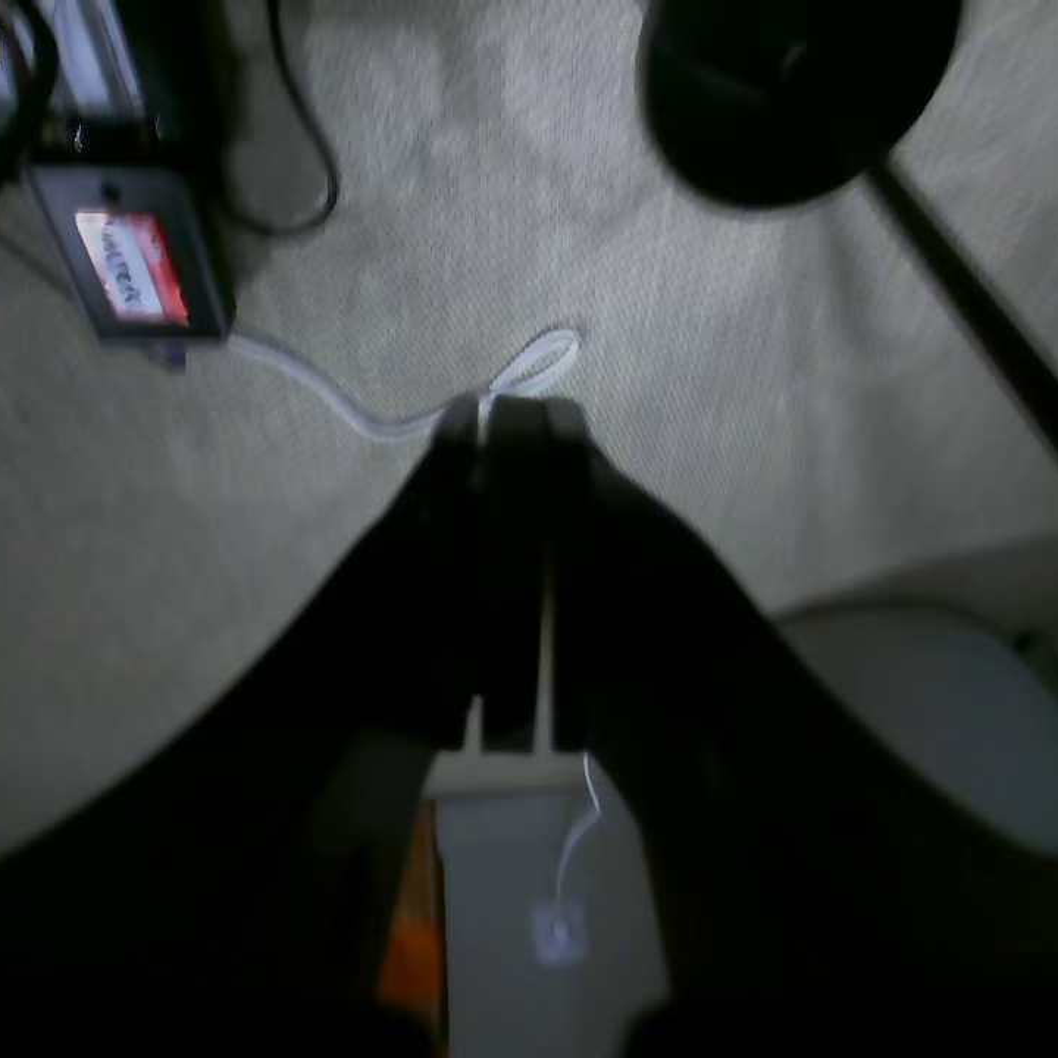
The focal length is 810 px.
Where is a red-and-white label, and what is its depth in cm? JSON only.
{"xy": [122, 237], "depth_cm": 51.2}
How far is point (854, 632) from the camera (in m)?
1.071
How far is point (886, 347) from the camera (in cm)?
76.2
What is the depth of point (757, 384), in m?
0.780
